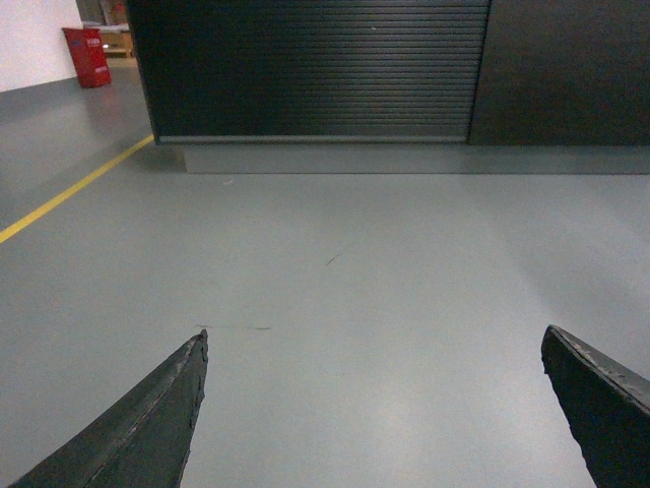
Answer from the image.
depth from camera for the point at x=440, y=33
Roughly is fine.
153 cm.

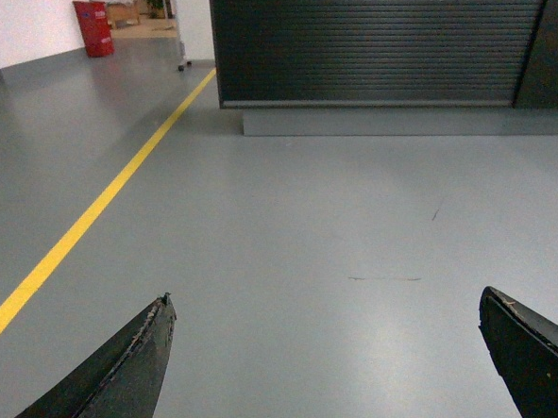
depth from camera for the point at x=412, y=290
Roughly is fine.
93 cm.

